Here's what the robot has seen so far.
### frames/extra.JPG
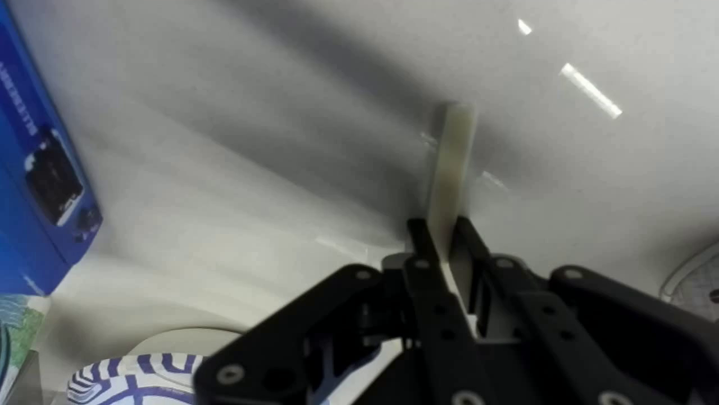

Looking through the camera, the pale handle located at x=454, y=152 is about 14.5 cm away.
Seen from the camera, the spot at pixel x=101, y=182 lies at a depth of 16.2 cm.
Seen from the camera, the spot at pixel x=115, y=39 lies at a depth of 12.1 cm.
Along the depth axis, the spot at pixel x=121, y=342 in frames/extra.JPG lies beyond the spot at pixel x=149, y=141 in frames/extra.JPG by 11.2 cm.
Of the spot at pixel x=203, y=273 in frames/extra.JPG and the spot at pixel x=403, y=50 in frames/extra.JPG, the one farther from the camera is the spot at pixel x=203, y=273 in frames/extra.JPG.
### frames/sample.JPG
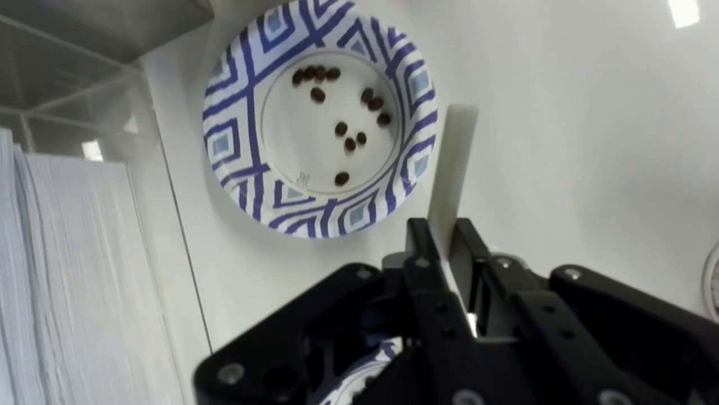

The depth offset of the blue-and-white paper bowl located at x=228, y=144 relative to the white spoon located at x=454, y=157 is 11.3 cm.
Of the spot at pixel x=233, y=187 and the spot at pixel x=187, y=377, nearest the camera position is the spot at pixel x=233, y=187.
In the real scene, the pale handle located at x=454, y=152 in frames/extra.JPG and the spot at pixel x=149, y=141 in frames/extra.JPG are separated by 10.9 cm, point to point.
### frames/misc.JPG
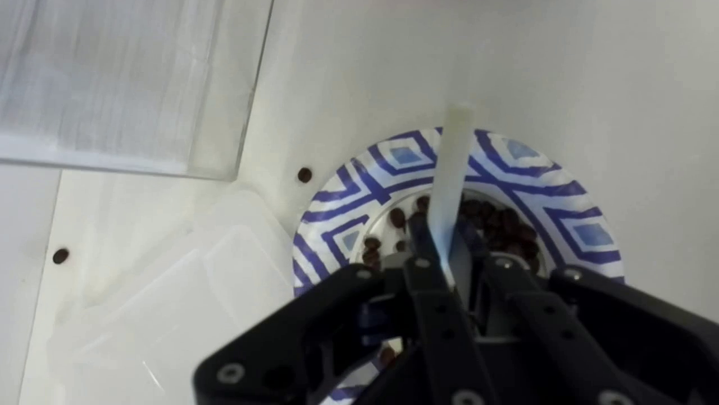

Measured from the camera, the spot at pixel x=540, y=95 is 21.6 cm away.
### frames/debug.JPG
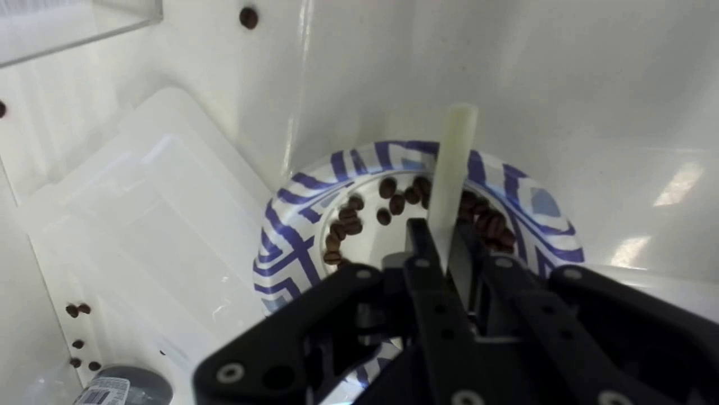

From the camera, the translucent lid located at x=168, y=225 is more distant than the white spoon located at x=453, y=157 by 10.9 cm.
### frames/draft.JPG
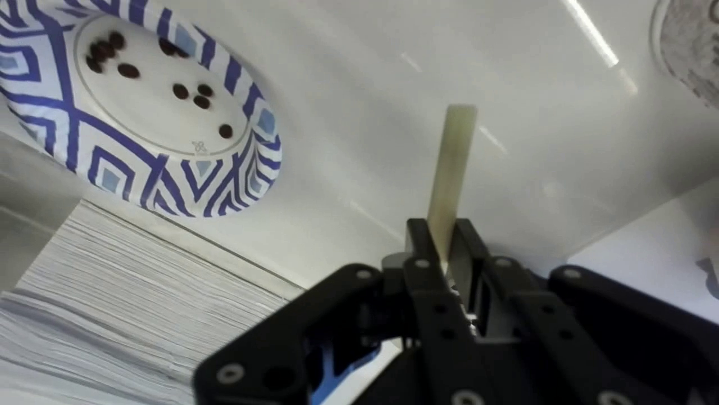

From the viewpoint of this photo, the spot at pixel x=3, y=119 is 28.9 cm away.
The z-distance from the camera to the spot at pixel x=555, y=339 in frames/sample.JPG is 8.7 cm.
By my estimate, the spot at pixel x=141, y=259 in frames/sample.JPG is 30.5 cm from the camera.
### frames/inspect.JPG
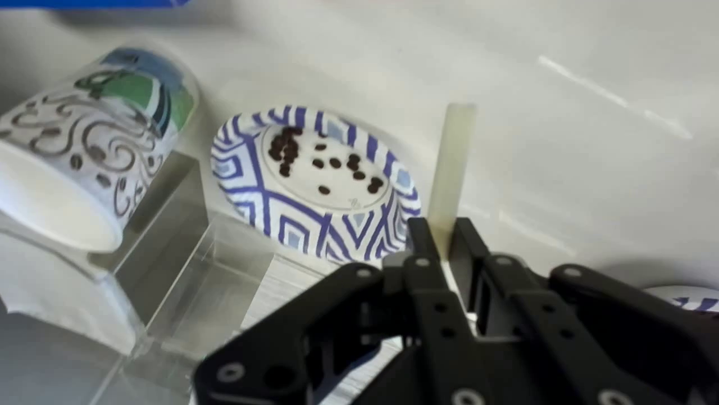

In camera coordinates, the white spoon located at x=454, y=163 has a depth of 16.1 cm.
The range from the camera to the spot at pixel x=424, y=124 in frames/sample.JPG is 24.6 cm.
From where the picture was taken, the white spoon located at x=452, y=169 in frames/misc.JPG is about 15.5 cm away.
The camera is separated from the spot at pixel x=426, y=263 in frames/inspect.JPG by 12.7 cm.
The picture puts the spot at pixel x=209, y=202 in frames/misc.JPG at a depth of 25.0 cm.
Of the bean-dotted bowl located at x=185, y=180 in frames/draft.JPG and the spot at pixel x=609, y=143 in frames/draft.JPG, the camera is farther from the bean-dotted bowl located at x=185, y=180 in frames/draft.JPG.
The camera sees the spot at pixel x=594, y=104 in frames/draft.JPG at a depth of 21.8 cm.
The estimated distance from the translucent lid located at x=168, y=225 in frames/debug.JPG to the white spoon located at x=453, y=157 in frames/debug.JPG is 19.1 cm.
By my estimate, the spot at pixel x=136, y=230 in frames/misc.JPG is 26.0 cm from the camera.
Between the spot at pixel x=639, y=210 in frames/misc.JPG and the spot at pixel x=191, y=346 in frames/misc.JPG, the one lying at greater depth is the spot at pixel x=191, y=346 in frames/misc.JPG.
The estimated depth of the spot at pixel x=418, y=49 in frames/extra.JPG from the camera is 12.0 cm.
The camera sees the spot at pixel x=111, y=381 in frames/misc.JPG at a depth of 26.4 cm.
